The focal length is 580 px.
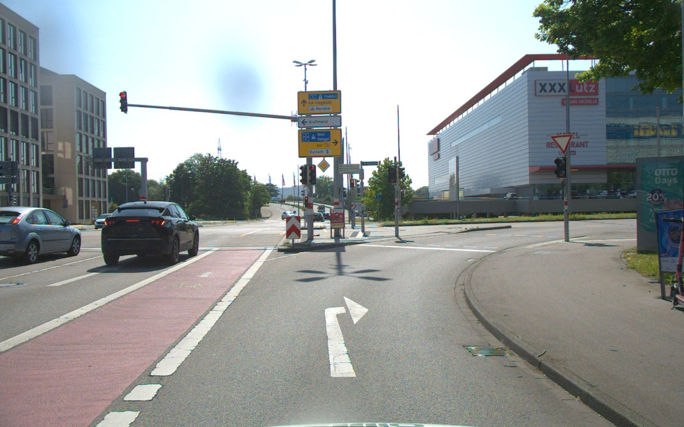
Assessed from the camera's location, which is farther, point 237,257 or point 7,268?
point 237,257

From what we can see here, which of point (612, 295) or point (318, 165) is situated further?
point (318, 165)

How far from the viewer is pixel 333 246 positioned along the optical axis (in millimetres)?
21378

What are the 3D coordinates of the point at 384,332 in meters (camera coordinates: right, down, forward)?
(0.48, 1.51, 7.43)

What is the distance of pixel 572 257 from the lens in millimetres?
15370

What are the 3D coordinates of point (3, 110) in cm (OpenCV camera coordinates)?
(-4266, -1174, 7128)

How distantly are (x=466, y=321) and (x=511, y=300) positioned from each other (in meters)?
1.31

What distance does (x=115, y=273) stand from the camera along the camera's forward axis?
13.9 meters

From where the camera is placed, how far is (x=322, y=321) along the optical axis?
809 cm

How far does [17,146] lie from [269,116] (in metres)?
63.2

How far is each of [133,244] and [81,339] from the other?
8409 mm

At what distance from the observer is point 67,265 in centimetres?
1595

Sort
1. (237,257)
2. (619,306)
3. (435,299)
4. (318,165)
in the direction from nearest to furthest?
(619,306), (435,299), (237,257), (318,165)

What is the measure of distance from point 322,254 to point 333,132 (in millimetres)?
8469

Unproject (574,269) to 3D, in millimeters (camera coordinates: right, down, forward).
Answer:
(4919, 1223, 12463)

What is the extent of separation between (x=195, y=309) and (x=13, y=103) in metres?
78.0

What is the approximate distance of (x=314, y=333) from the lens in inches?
286

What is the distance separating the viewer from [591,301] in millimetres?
8734

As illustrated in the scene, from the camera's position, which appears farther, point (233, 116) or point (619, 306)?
point (233, 116)

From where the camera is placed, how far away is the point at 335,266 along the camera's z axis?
15.0m

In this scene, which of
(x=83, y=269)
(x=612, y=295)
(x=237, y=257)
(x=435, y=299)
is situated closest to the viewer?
(x=612, y=295)

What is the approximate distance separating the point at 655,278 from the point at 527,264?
359 cm

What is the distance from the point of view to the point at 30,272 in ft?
46.4
